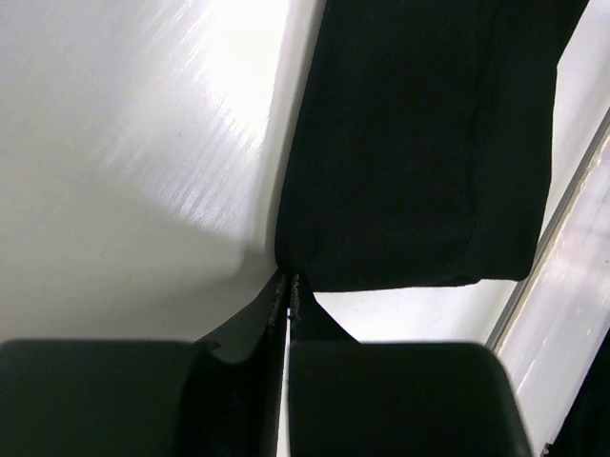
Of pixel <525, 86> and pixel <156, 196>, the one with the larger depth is pixel <525, 86>.
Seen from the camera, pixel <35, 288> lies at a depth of ten centimetres.
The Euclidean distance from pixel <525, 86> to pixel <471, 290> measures fourteen centimetres.
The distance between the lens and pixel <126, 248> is eleven centimetres.
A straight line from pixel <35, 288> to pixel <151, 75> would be six centimetres long.
